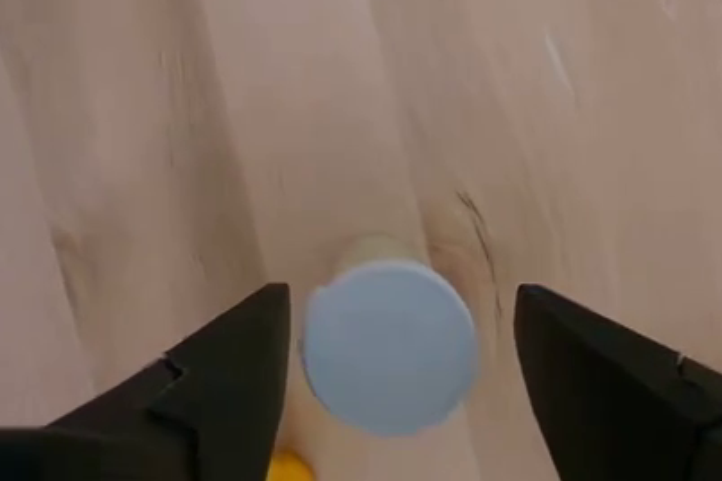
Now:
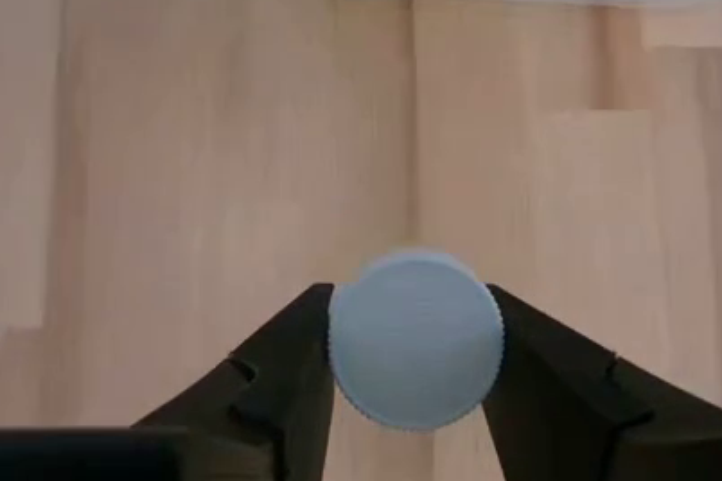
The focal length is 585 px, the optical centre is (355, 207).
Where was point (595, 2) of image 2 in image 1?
out of view
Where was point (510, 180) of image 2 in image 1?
out of view
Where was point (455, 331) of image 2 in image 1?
moved
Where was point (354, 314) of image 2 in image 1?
moved
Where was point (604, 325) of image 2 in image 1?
out of view
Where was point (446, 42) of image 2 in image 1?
out of view
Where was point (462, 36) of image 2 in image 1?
out of view
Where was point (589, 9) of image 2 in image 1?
out of view
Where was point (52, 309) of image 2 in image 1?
out of view
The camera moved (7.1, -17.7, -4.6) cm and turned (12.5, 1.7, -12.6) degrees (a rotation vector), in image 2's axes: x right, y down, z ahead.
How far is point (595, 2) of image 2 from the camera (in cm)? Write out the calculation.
In image 1: out of view, so can't triangulate
Depth ≈ 23.2 cm
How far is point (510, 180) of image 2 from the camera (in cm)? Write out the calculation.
In image 1: out of view, so can't triangulate
Depth ≈ 22.4 cm
